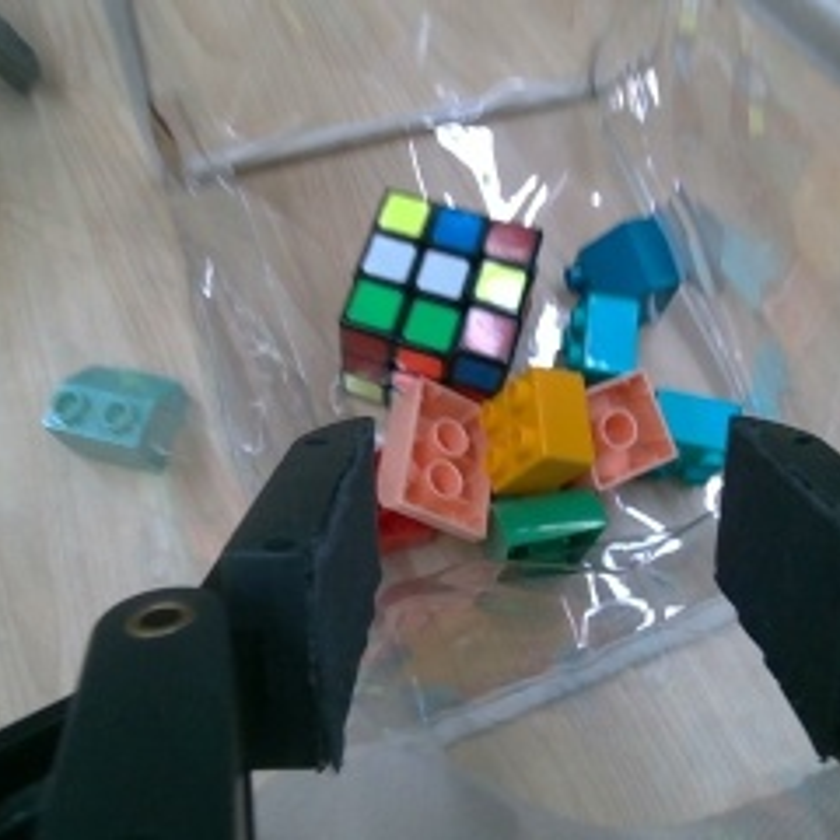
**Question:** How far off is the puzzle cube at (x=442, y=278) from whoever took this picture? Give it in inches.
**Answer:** 9.7 in.

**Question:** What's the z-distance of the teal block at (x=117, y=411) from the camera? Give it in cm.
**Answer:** 24.6 cm.

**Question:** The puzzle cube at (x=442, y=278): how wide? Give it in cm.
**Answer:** 5.4 cm.

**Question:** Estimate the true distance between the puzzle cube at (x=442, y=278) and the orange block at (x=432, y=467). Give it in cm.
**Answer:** 6.1 cm.

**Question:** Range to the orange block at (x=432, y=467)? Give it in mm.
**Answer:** 238 mm.

